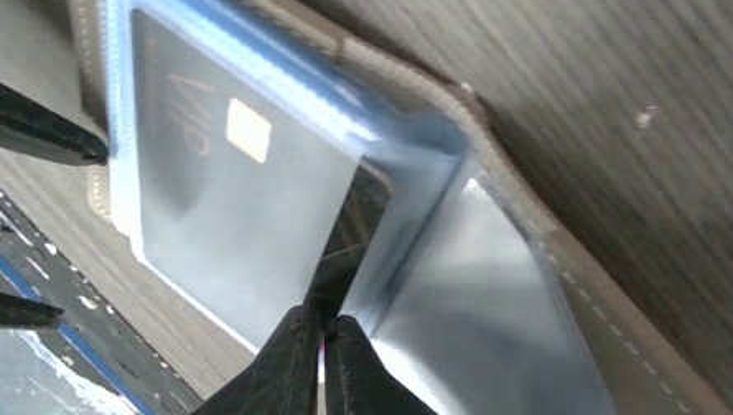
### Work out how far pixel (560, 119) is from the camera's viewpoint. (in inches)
4.0 inches from the camera.

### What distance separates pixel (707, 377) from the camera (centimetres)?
Looks like 11.6 centimetres.

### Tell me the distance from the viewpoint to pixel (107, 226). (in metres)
About 0.214 metres.

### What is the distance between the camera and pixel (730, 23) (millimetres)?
82 millimetres from the camera.

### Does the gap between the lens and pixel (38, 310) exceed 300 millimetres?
No

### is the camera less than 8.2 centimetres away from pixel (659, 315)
No

